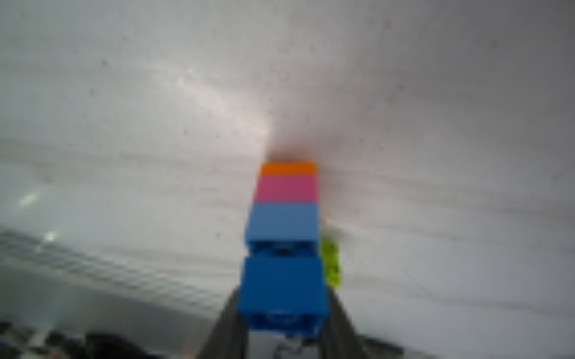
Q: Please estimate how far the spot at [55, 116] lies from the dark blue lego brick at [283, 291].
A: 15.4 centimetres.
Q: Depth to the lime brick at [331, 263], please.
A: 15.7 centimetres.
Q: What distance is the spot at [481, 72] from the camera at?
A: 8.9 centimetres.
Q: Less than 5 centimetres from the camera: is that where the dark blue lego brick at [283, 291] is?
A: Nope.
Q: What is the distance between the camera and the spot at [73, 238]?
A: 20.4 centimetres.
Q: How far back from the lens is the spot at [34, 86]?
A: 10.4 centimetres.
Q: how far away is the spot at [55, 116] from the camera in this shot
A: 11.5 centimetres.
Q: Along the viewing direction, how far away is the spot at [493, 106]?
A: 9.8 centimetres.
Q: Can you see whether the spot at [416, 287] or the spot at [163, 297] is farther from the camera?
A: The spot at [163, 297].
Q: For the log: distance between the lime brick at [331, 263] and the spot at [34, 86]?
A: 20.1 centimetres.
